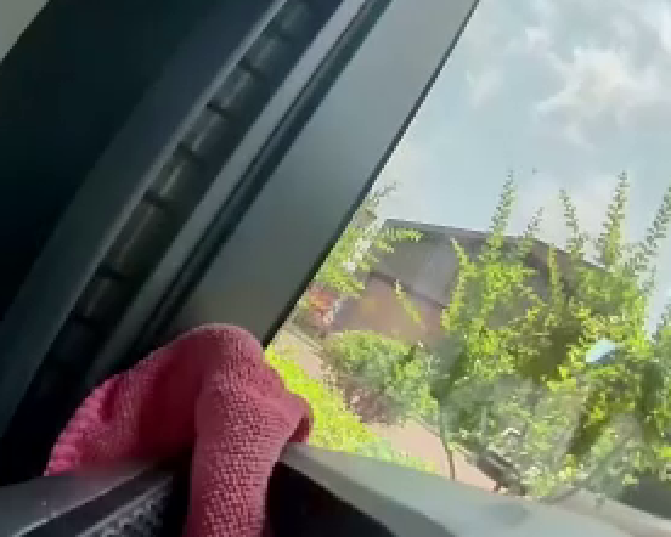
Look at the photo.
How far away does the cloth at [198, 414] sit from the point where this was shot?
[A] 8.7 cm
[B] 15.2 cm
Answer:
A
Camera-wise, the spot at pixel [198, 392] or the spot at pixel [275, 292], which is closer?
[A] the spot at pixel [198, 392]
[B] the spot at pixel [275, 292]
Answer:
A
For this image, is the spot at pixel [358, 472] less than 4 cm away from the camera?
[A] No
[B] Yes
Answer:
A
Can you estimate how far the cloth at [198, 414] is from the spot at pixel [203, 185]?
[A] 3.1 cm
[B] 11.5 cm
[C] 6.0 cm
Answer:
C
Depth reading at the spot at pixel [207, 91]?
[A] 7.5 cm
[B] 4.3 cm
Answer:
A
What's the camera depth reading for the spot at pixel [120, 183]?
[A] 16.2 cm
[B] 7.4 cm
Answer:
B
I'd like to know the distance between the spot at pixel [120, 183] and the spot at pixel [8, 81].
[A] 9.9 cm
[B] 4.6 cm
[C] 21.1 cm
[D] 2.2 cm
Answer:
B
